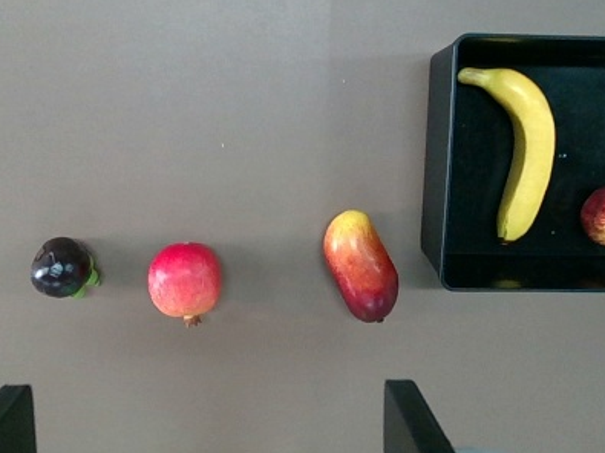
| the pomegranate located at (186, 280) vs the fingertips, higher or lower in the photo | higher |
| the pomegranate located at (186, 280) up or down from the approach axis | down |
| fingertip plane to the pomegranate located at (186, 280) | 42.6cm |
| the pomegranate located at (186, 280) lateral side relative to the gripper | left |
